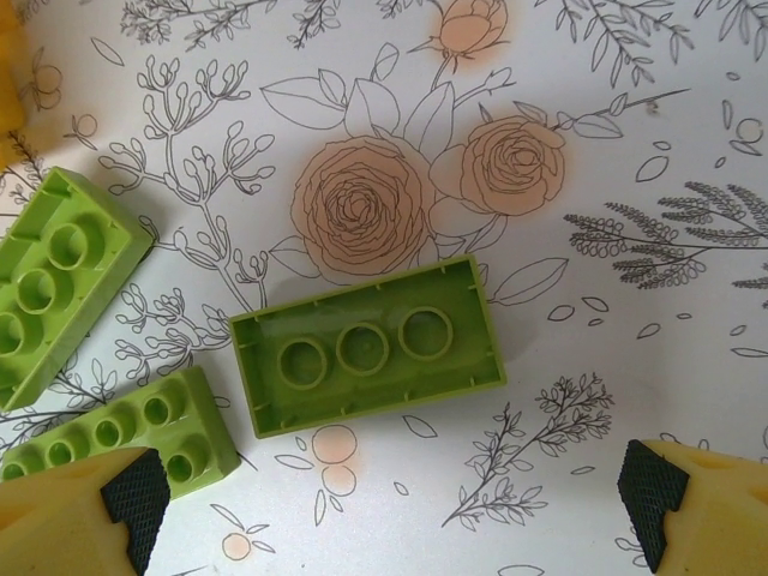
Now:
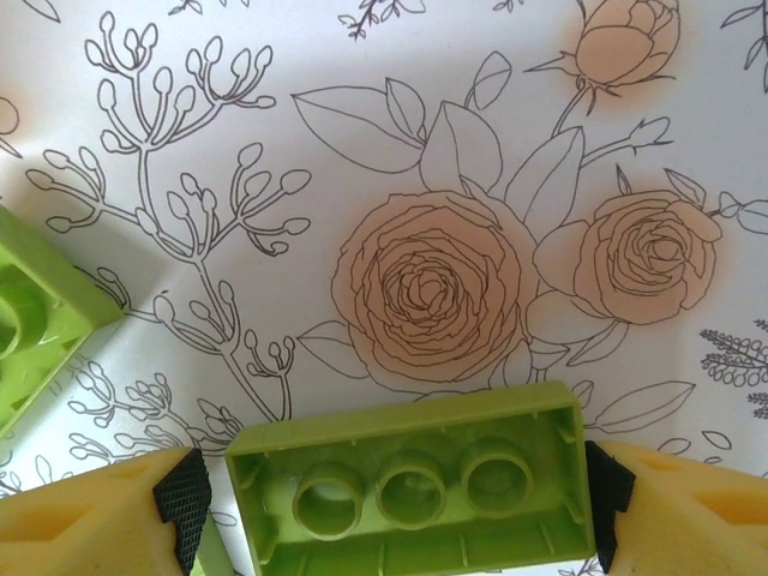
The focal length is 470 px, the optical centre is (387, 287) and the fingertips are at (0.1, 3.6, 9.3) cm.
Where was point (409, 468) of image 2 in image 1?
[358, 324]
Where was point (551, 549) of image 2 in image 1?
[472, 382]
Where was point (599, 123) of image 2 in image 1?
[462, 77]
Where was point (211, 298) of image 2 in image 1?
[211, 228]
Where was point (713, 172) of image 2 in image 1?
[548, 99]
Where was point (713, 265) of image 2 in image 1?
[563, 165]
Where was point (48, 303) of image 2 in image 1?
[105, 229]
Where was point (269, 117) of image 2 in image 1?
[246, 104]
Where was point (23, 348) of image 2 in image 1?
[87, 263]
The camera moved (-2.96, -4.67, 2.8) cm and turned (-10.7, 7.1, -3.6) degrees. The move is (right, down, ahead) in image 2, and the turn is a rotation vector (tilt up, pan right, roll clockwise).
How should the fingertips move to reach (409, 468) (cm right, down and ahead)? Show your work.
Match in image 1: (358, 324)
Lens distortion: small
Corrected for the turn = (358, 324) rotated by (10.7, -7.1, 3.6) degrees = (299, 232)
Shift in y = 232 - 468 = -236 px
Pixels from centre = 232 - 287 = -55 px
Depth = (focal length * move down - pixels from centre * move ahead) / shift = (470 * (-4.67) - (-55) * 2.8) / (-236) = (-2194.9 - (-154)) / (-236) = -2040.9 / (-236) = 8.6 cm
Right of the camera = (x - centre x) * depth / focal length = (409 - 387) * 8.6 / 470 = 0.4 cm
Down from the camera = (y - centre y) * depth / focal length = (468 - 287) * 8.6 / 470 = 3.3 cm
From the fingertips = (right, down, depth) - fingertips = (0.4, 3.3, 8.6) - (0.1, 3.6, 9.3) = (0.3, -0.3, -0.7) cm
Between the fingers? yes
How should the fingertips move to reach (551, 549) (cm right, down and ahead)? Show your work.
Match in image 1: (472, 382)
Lens distortion: small
Corrected for the turn = (472, 382) rotated by (10.7, -7.1, 3.6) degrees = (408, 295)
Shift in y = 295 - 549 = -254 px
Pixels from centre = 295 - 287 = 8 px
Depth = (focal length * move down - pixels from centre * move ahead) / shift = (470 * (-4.67) - 8 * 2.8) / (-254) = (-2194.9 - 22.4) / (-254) = -2217.3 / (-254) = 8.7 cm
Right of the camera = (x - centre x) * depth / focal length = (551 - 387) * 8.7 / 470 = 3.0 cm
Down from the camera = (y - centre y) * depth / focal length = (549 - 287) * 8.7 / 470 = 4.8 cm
From the fingertips = (right, down, depth) - fingertips = (3.0, 4.8, 8.7) - (0.1, 3.6, 9.3) = (2.9, 1.2, -0.6) cm
Between the fingers? maybe
